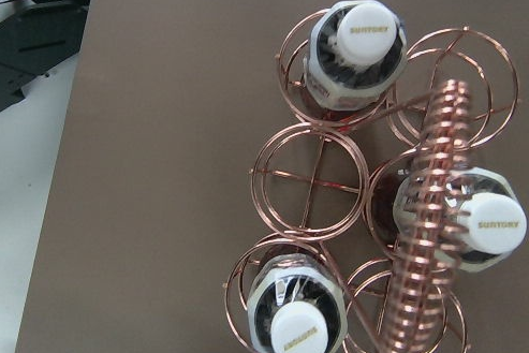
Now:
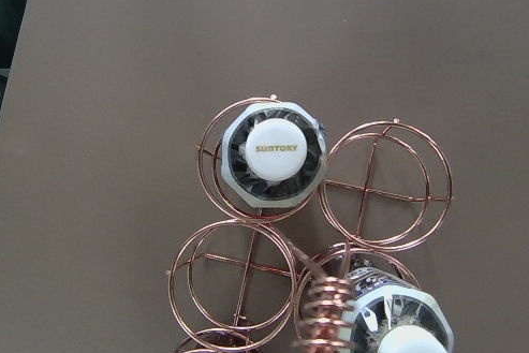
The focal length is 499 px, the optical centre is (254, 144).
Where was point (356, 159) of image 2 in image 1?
[415, 84]
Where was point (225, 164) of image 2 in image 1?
[314, 57]
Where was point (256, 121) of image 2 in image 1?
[344, 14]
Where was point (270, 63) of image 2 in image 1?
out of view
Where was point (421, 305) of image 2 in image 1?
[494, 183]
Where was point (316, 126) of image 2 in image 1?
[397, 22]
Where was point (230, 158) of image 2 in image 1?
[318, 51]
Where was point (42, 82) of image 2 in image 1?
[120, 12]
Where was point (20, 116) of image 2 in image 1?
[100, 44]
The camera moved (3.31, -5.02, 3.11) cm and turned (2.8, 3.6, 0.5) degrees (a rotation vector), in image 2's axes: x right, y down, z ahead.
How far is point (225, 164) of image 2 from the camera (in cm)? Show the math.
In image 1: (314, 57)
Lens distortion: small
Corrected for the turn = (314, 57) rotated by (-2.8, -3.6, -0.5) degrees = (281, 82)
Parallax in y = 82 - 164 = -82 px
Pixels from centre = 82 - 144 = -62 px
Depth = (focal length × move down - pixels from centre × move ahead) / parallax = (499 × (-5.02) - (-62) × 3.11) / (-82) = (-2504.98 - (-192.82)) / (-82) = -2312.16 / (-82) = 28.2 cm
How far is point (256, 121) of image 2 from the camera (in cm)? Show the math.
In image 1: (344, 14)
Lens distortion: small
Corrected for the turn = (344, 14) rotated by (-2.8, -3.6, -0.5) degrees = (310, 40)
Parallax in y = 40 - 121 = -81 px
Pixels from centre = 40 - 144 = -104 px
Depth = (focal length × move down - pixels from centre × move ahead) / parallax = (499 × (-5.02) - (-104) × 3.11) / (-81) = (-2504.98 - (-323.44)) / (-81) = -2181.54 / (-81) = 26.9 cm
